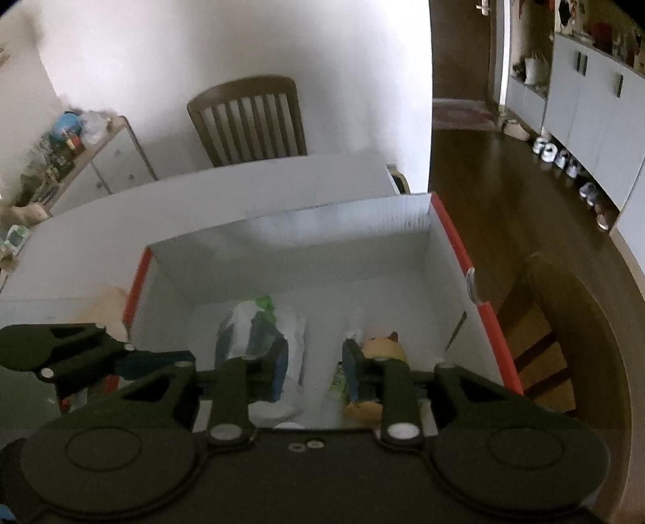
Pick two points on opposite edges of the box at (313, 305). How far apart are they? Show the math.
Real span ≈ 15.8 cm
Edges: (297, 210), (328, 388)
Span in the image = √((328 - 297)² + (388 - 210)²) = 181 px
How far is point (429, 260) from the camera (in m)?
0.278
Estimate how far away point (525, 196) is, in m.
1.385
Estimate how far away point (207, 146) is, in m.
1.084
